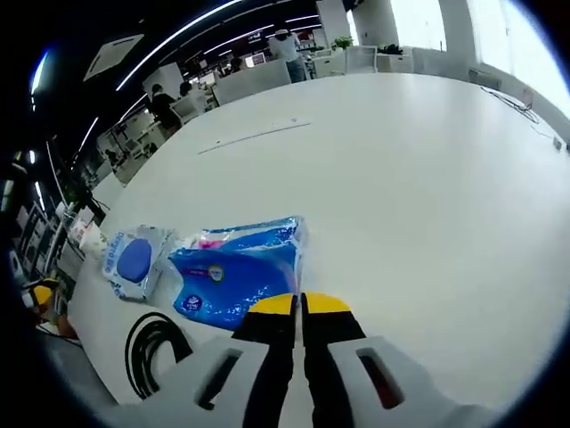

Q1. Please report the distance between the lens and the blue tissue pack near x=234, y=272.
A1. 0.138 m

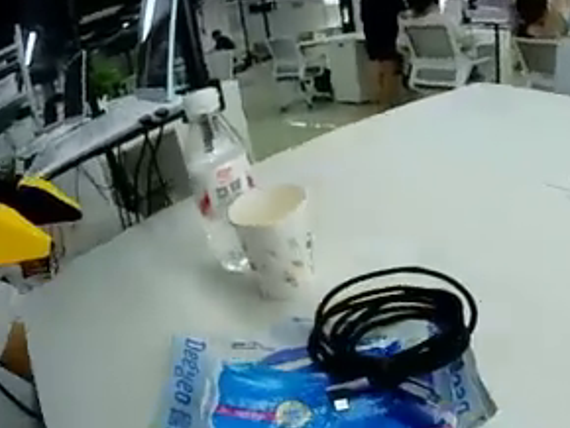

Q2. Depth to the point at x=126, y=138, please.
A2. 0.544 m

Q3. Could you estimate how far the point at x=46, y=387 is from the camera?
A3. 0.319 m

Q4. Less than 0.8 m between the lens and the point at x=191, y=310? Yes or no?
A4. Yes

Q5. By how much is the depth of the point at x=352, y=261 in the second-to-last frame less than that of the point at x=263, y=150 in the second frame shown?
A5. 3.187 m

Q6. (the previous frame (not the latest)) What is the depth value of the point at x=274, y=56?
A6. 1.950 m

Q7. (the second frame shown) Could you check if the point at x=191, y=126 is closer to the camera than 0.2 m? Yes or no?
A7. No

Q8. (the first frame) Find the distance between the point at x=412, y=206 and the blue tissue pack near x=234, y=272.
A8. 0.179 m

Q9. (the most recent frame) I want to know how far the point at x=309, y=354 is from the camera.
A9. 0.259 m

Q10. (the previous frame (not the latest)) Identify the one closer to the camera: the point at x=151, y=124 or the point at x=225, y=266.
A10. The point at x=225, y=266

